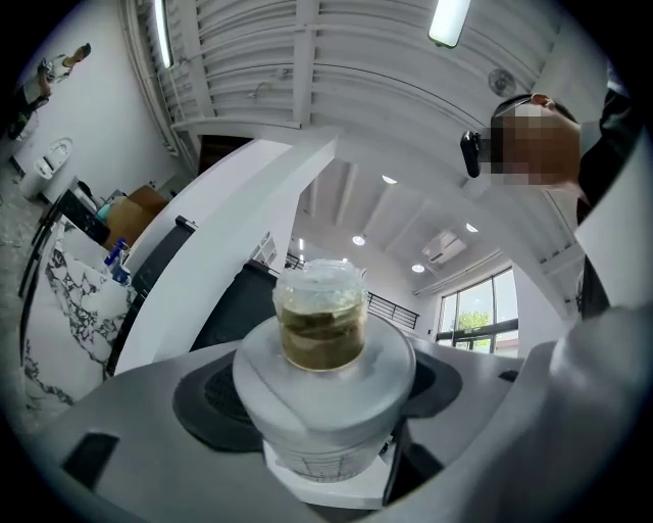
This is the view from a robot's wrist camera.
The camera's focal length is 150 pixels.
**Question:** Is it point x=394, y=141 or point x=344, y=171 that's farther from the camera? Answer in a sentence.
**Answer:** Comparing how far point x=394, y=141 and point x=344, y=171 are from the camera, the farther is point x=344, y=171.

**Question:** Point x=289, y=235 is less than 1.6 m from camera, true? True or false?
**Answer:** false

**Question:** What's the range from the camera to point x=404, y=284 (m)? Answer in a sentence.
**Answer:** Point x=404, y=284 sits 6.07 m from the camera.

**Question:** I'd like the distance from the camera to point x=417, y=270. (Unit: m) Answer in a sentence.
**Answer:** Looking through the camera, point x=417, y=270 is about 5.26 m away.

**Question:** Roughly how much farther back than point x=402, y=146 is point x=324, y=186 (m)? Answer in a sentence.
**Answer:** The depth offset of point x=324, y=186 relative to point x=402, y=146 is 4.62 m.

